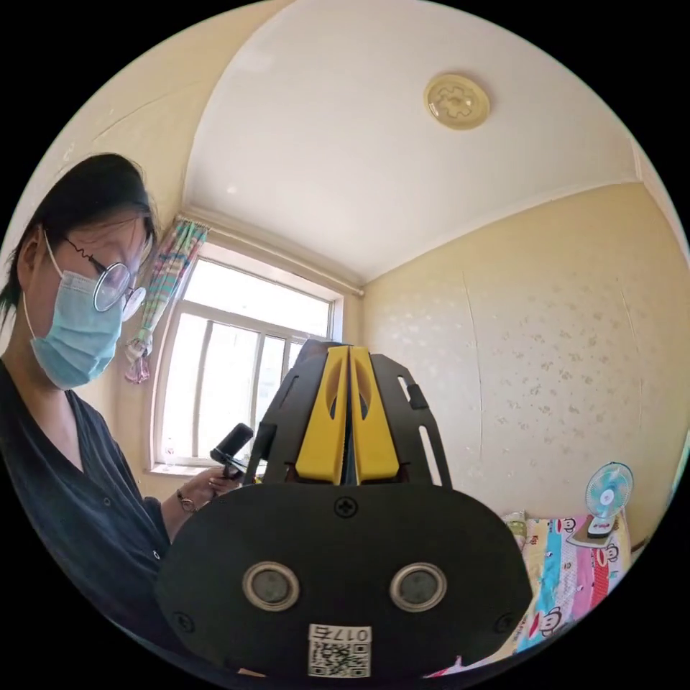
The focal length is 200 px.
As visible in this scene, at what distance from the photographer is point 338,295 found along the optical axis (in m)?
2.375

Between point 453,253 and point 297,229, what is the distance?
1522 millimetres

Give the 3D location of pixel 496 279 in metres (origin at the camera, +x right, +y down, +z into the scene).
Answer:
(1.238, -0.603, 1.306)

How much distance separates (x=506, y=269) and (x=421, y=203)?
35.12 inches

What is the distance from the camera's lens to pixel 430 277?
71.49 inches

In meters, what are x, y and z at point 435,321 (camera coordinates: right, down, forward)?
(0.834, -0.288, 1.717)

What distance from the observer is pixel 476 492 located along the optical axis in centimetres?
111.8

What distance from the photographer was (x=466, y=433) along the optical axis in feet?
4.347

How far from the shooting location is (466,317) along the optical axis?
149.5cm

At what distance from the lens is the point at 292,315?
6.966 feet

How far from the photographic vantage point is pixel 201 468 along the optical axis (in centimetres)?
119.0

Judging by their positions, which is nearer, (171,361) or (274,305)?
(171,361)

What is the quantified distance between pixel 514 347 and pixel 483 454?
2.706ft

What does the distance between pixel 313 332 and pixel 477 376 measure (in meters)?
1.704

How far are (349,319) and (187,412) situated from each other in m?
1.908

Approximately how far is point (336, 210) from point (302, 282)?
32.95 inches

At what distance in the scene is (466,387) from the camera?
140.8 centimetres

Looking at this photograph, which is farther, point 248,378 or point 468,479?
point 248,378

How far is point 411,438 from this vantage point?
0.068 metres

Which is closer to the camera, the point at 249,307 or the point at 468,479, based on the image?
the point at 468,479

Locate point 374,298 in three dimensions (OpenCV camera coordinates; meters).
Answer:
(0.369, -0.667, 2.391)
